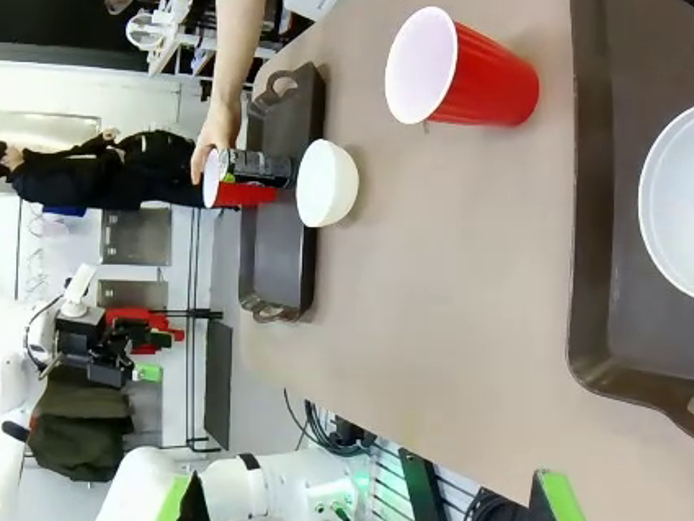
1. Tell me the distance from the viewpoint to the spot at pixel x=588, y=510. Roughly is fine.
It's 0.4 m away.
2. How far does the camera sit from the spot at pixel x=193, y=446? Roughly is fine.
The depth is 4.2 m.
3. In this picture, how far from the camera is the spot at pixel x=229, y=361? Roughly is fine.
Roughly 4.0 m.
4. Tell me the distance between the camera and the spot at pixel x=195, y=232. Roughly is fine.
It's about 4.2 m away.
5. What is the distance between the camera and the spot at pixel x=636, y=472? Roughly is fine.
Somewhere near 0.4 m.
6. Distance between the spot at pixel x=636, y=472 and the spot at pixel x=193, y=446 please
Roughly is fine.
Roughly 4.2 m in a straight line.
